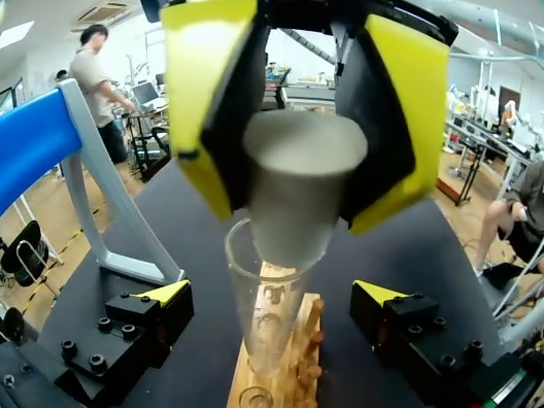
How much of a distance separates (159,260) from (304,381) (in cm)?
20.9

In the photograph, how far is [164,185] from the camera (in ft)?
1.544

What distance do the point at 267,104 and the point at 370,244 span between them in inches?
96.22

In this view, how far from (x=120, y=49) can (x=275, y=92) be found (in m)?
3.891

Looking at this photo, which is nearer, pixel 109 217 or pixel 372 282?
pixel 372 282

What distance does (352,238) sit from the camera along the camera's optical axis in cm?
33.9

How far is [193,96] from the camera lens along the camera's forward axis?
0.060m

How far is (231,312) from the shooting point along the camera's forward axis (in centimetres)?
24.2

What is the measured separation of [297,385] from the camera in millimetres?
154

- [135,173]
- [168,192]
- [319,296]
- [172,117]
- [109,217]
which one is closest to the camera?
[172,117]

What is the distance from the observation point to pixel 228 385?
0.542ft

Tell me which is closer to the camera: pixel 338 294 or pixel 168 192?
pixel 338 294

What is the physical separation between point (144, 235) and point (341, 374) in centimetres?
26.3

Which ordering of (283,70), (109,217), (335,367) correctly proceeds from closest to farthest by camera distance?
(335,367), (109,217), (283,70)

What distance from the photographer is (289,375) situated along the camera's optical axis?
164 millimetres

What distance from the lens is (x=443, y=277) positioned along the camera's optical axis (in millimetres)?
258

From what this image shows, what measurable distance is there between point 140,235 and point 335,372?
0.847ft

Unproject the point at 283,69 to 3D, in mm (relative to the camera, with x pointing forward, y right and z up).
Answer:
(3315, 213, 2355)

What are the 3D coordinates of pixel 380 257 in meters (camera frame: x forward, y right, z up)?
(0.306, 0.170, -0.083)

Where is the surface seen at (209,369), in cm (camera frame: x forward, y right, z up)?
(17.9, -6.7, -17.8)

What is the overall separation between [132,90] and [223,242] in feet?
6.722

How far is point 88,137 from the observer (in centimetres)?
14.1

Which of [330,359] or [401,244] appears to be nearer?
[330,359]
